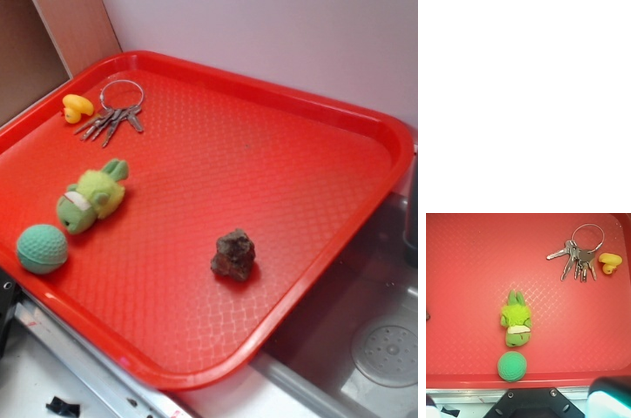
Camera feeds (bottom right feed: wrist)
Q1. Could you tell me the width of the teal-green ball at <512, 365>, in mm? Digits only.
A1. 38

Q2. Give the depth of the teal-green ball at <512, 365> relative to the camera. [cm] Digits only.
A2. 25.5

